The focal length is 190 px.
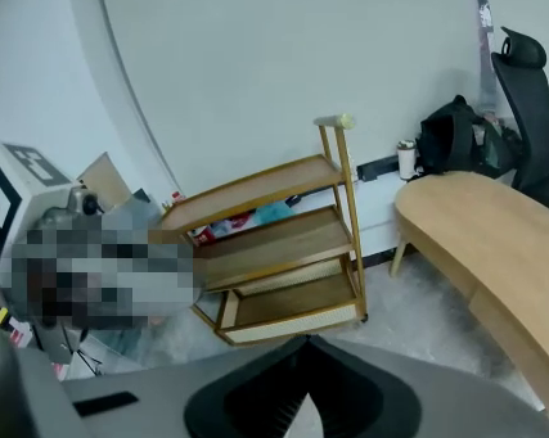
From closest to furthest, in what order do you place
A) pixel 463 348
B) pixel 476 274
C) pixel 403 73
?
1. pixel 476 274
2. pixel 463 348
3. pixel 403 73

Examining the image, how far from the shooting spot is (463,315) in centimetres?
51.5

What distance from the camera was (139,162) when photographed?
2.595 ft

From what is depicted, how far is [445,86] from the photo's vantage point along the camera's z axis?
0.65 meters

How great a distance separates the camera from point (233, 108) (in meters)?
0.77

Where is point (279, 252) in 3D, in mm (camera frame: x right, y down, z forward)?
(17, 122, 707)

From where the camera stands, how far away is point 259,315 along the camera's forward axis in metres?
0.97

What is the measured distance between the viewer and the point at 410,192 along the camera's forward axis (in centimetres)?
65.2

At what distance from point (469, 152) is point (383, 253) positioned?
0.63m

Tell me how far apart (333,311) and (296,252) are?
28.2cm

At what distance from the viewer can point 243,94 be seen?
73.9 cm

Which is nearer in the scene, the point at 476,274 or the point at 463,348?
the point at 476,274

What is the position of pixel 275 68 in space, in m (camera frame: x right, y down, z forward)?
(-0.016, -0.599, 0.689)

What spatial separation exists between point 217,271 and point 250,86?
2.467ft

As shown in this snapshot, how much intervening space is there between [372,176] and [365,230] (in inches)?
11.78

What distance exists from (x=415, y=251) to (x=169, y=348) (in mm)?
1584

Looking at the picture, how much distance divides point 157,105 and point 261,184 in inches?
24.70

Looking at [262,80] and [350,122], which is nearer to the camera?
[350,122]

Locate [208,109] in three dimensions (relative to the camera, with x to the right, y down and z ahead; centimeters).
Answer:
(-28.1, -45.2, 76.5)

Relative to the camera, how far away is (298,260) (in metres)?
0.63

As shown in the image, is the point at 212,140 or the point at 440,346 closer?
the point at 440,346

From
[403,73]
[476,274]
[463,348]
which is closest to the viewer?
[476,274]

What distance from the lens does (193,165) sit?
0.88 metres
